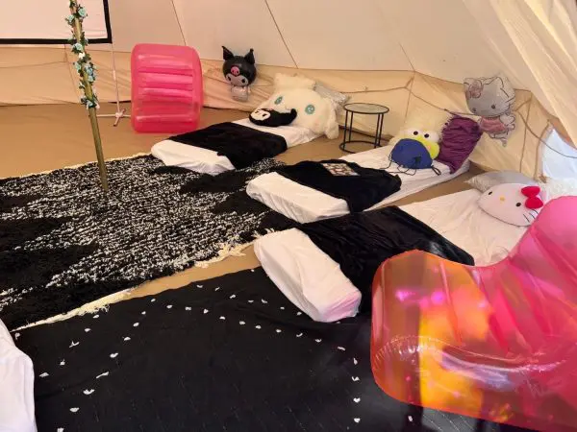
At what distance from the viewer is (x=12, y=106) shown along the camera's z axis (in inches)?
182

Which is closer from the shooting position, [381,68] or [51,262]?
[51,262]

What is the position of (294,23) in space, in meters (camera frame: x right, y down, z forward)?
(0.05, -1.67, 4.05)

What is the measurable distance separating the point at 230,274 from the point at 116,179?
1.38m

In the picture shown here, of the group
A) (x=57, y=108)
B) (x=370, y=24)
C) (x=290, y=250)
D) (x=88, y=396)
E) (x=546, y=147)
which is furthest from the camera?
(x=57, y=108)

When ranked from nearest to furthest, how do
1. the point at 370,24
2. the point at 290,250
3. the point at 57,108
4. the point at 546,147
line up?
1. the point at 290,250
2. the point at 546,147
3. the point at 370,24
4. the point at 57,108

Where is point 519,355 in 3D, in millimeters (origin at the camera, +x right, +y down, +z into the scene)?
(763, 462, 1544)

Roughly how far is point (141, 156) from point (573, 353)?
3069 millimetres

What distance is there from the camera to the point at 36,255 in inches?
91.0

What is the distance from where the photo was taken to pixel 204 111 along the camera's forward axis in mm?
4840

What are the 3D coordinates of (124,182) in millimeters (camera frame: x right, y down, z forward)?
(-1097, -222, 3131)

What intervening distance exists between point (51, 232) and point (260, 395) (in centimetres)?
157

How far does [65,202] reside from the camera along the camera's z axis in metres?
2.84

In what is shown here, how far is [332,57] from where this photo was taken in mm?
4176

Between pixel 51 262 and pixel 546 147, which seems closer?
pixel 51 262

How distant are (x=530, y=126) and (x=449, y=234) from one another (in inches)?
47.7

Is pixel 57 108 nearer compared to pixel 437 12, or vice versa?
pixel 437 12

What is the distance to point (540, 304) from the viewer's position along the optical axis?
1.69 meters

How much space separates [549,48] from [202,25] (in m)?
3.86

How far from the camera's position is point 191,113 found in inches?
165

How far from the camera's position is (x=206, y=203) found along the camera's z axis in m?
2.92

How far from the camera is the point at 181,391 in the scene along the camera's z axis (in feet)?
5.28

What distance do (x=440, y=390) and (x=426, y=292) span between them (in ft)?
1.40
